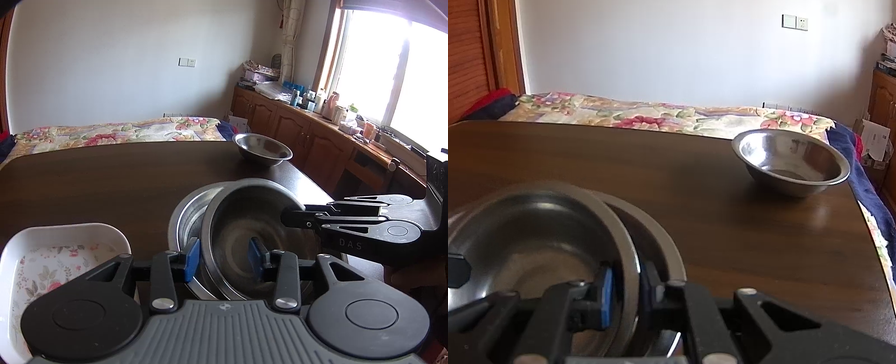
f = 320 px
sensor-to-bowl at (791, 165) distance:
0.359 m.
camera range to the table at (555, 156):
0.392 m.
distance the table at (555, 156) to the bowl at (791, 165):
0.290 m.
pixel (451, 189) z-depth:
0.319 m.
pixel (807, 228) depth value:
0.282 m.
